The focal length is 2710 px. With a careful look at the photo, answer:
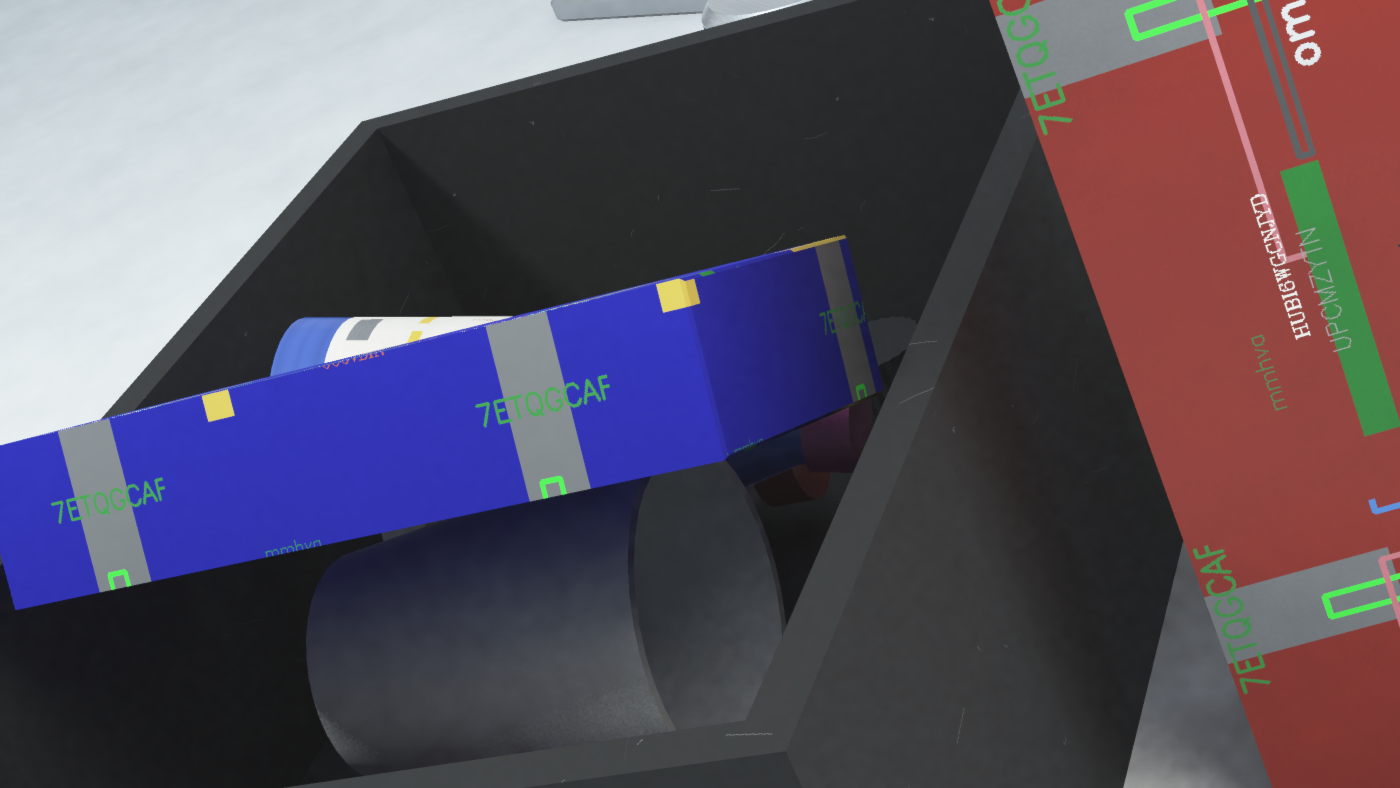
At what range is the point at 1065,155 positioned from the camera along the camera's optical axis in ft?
1.703

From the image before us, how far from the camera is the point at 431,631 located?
2.172 feet

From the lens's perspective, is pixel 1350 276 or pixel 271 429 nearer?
pixel 1350 276

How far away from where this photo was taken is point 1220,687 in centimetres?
64.0

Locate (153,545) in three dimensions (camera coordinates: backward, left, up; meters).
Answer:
(-0.621, 0.125, -0.035)

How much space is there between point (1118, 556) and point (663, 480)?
0.389 ft

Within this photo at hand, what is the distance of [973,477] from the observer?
0.569 meters

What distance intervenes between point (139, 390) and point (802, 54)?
0.220m

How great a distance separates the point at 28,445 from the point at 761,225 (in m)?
0.282

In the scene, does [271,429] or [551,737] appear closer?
[271,429]

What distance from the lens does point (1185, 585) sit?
68.4 cm

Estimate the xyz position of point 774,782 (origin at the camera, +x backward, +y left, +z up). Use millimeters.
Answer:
(-465, -13, -67)

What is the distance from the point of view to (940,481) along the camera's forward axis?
0.551 m

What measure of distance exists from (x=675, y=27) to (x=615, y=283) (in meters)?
0.404

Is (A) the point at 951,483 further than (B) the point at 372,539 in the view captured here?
No

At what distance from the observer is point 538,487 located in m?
0.578

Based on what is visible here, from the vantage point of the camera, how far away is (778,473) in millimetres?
719
